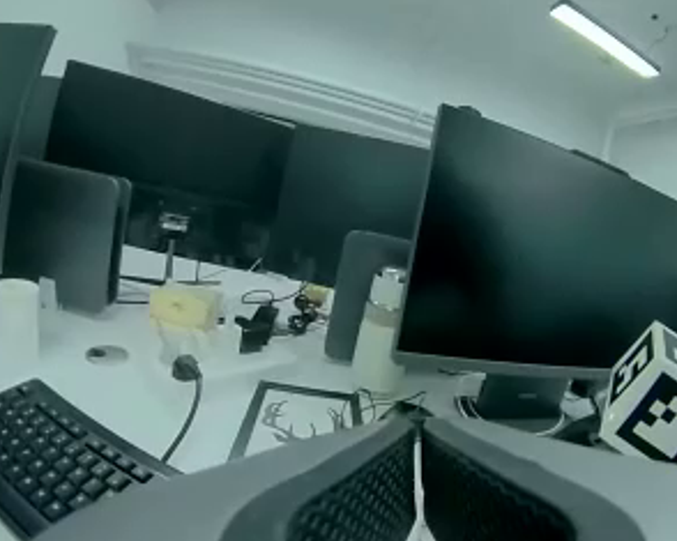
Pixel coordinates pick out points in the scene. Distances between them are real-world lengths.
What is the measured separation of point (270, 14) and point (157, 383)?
3.458m

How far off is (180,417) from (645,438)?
455 mm

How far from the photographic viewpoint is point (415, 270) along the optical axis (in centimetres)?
38.5

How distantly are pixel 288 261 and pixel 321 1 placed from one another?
317.0 cm

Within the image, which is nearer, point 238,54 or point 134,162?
point 134,162

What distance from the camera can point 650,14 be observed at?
178.7 centimetres

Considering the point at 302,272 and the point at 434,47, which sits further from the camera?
the point at 434,47

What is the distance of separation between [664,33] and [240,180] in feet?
12.455

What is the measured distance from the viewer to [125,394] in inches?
16.54

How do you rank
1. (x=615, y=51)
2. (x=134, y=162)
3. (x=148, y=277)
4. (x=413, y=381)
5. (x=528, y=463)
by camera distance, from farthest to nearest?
1. (x=615, y=51)
2. (x=148, y=277)
3. (x=134, y=162)
4. (x=413, y=381)
5. (x=528, y=463)

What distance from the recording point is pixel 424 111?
294.2 centimetres

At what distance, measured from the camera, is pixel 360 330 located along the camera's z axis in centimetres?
54.5

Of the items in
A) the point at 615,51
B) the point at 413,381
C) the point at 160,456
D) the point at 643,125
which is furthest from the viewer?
the point at 643,125

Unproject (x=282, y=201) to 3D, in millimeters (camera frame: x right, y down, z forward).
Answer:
(-138, -164, 835)

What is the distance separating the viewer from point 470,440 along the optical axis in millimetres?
87

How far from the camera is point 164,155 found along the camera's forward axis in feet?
2.449

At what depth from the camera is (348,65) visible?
9.667ft

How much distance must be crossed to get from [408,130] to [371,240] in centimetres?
290.4

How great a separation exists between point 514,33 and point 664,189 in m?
2.199

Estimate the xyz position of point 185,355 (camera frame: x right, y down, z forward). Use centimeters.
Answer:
(-20.3, 11.2, 45.2)

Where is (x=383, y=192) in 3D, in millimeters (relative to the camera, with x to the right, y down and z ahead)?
(100, -180, 781)

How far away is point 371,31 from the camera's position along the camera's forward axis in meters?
2.881

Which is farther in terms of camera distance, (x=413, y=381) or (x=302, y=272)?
(x=302, y=272)
